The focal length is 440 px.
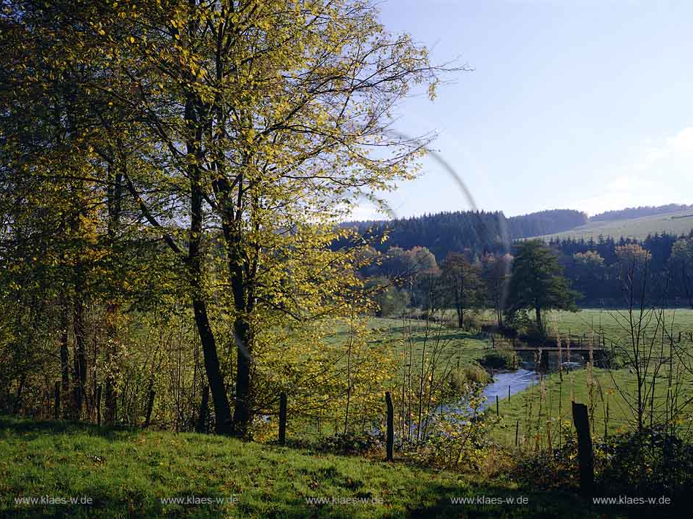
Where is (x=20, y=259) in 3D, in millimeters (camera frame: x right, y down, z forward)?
(-6485, 1, 8668)

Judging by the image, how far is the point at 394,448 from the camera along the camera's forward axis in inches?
376

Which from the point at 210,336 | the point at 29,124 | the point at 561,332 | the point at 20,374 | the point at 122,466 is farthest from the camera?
the point at 561,332

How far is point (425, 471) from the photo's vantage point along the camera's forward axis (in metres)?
7.90

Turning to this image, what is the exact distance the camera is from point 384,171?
10.7 m

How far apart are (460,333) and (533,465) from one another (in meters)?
38.2

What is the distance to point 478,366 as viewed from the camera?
28.2 meters

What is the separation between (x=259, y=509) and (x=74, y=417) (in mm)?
10972

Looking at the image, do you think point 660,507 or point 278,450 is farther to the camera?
point 278,450

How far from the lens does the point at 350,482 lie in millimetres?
6921

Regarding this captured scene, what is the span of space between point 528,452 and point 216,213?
860 cm

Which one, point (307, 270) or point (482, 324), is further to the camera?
point (482, 324)

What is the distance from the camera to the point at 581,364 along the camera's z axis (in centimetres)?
3297

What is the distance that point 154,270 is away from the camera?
949 centimetres

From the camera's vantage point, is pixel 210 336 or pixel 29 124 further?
pixel 210 336

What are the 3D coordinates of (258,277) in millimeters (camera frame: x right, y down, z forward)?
(-2220, 462, 10988)

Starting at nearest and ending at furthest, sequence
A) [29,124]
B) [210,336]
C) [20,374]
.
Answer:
[29,124] → [210,336] → [20,374]

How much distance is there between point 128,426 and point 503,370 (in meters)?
30.5

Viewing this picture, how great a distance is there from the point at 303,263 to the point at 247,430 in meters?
4.54

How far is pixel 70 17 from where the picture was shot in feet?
26.9

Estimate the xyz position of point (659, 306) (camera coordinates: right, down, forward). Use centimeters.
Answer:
(571, 86, 795)

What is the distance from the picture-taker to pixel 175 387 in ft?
45.1

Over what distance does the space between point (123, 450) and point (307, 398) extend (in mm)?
4637
